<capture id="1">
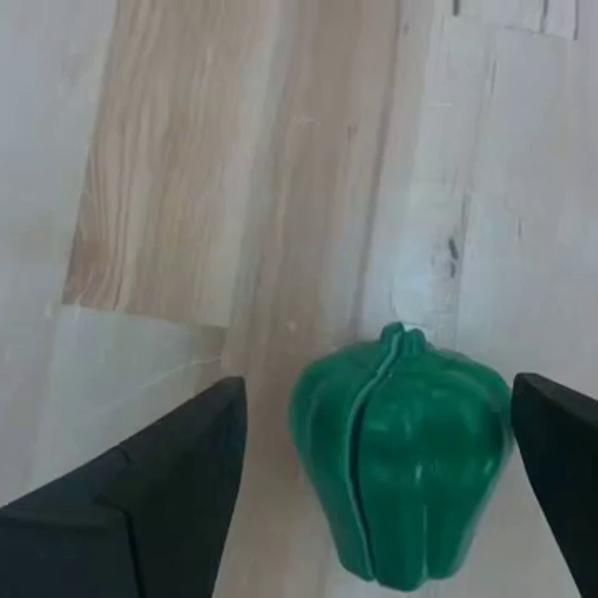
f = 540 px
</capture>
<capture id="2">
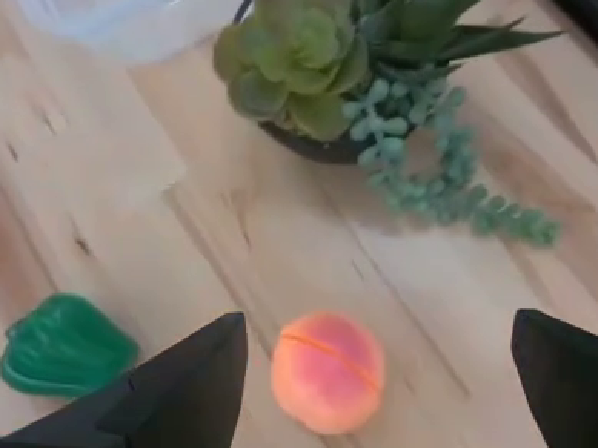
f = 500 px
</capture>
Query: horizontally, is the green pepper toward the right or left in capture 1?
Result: right
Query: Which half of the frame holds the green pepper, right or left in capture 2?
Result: left
